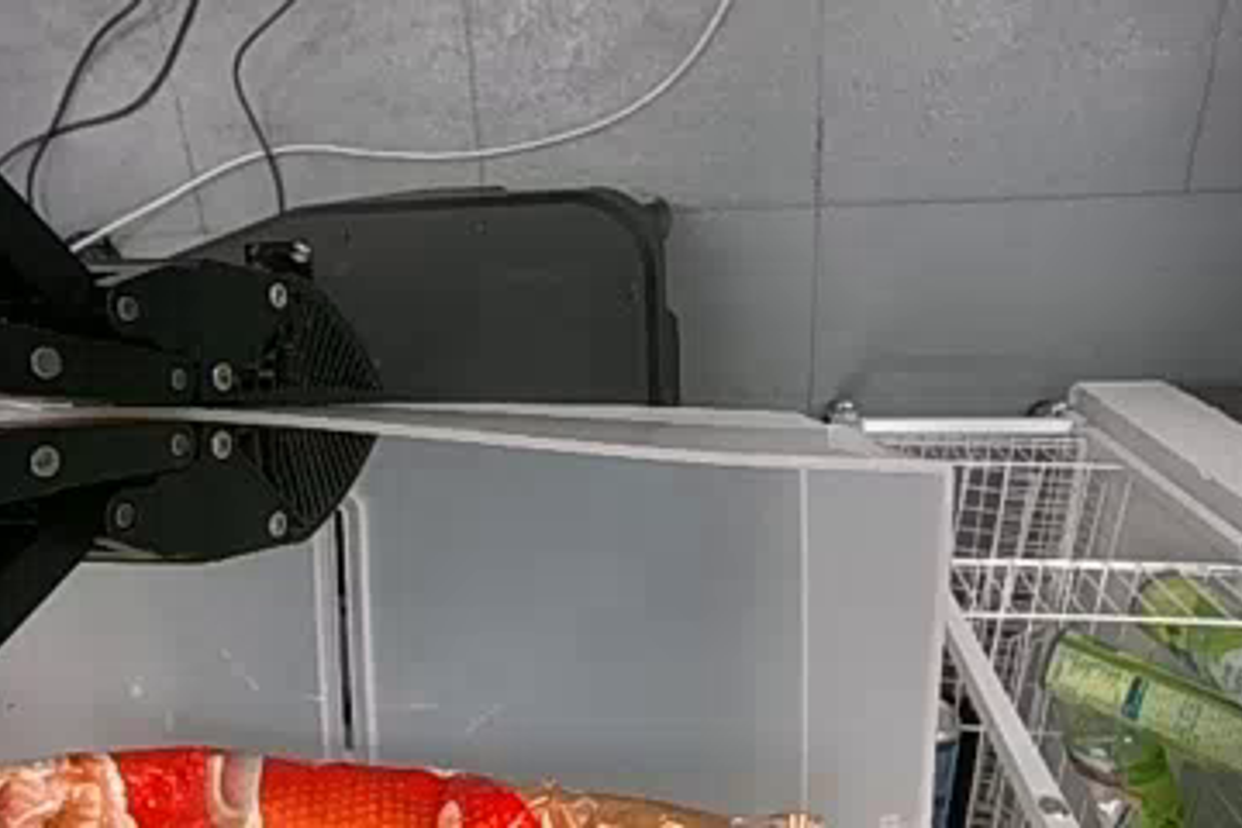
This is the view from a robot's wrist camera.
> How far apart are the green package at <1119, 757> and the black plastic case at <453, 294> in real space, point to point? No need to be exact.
64 cm
